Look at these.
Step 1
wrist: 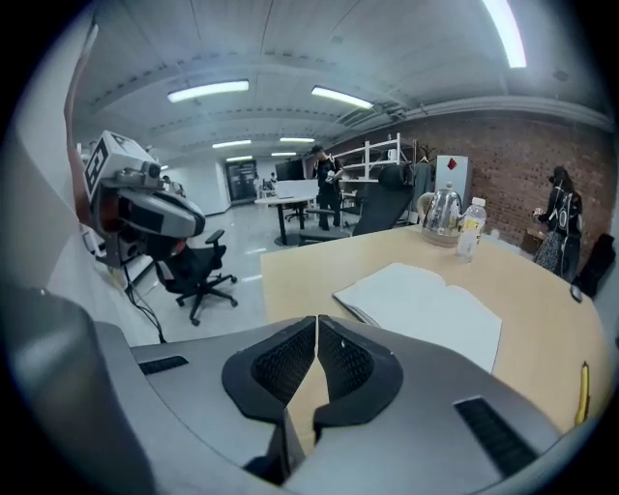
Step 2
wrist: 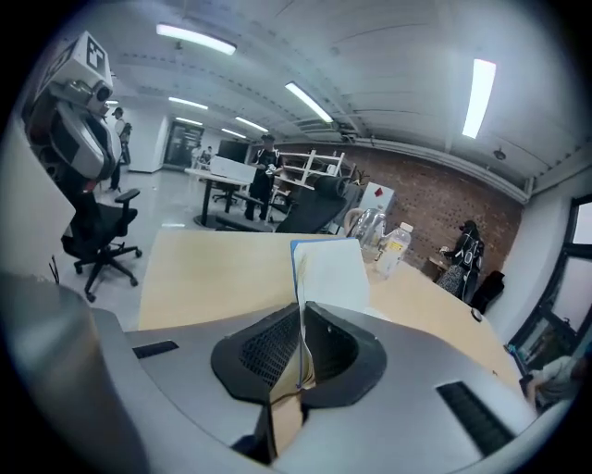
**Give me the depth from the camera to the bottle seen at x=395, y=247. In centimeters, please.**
39

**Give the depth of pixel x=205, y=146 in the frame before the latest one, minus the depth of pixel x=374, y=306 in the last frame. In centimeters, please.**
338

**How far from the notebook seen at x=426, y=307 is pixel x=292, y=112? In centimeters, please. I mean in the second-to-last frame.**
451

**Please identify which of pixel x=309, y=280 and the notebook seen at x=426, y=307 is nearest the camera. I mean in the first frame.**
notebook seen at x=426, y=307

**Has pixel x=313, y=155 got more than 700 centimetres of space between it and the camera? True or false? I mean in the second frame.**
False.

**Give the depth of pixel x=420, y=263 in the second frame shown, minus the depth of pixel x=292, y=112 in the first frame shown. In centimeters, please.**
-62

